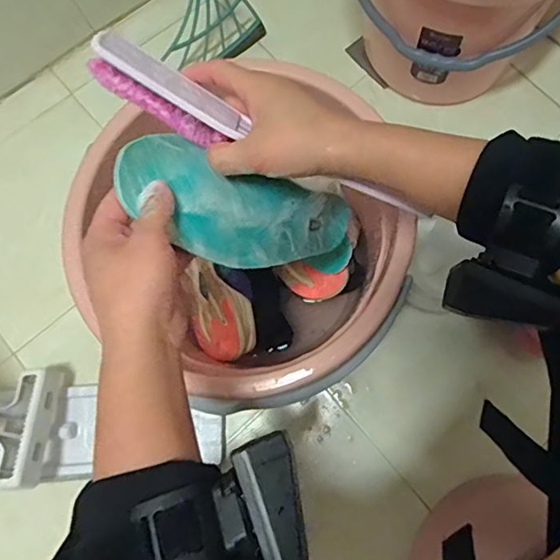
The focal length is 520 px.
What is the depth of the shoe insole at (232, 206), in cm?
39.8
